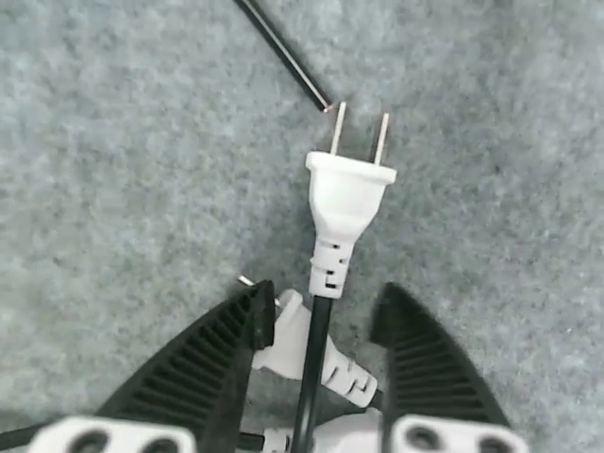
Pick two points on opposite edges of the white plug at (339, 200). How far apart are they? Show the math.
Physical span ≈ 1.8 cm
Endpoints: (310, 201), (380, 199)
Span in pixels = sqrt((380 - 310)^2 + (201 - 199)^2) = 70 px
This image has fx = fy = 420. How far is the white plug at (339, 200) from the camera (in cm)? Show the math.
Distance = focal length * physical span / span in pixels = 420 * 1.8 / 70 = 10.8 cm
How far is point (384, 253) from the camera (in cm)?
12.4
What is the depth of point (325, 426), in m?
0.128
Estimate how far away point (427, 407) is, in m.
0.086
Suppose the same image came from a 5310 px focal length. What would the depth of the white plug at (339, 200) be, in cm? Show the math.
Distance = focal length * physical span / span in pixels = 5310 * 1.8 / 70 = 136.5 cm
